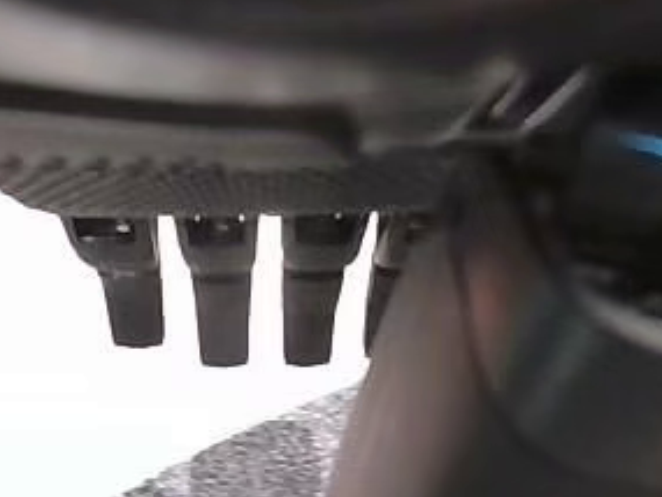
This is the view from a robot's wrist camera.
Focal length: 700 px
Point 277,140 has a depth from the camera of 0.065 m.
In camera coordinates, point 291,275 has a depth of 0.164 m.
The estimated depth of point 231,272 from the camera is 0.167 m.
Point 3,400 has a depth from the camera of 0.502 m.
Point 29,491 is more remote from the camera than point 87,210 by 0.368 m.
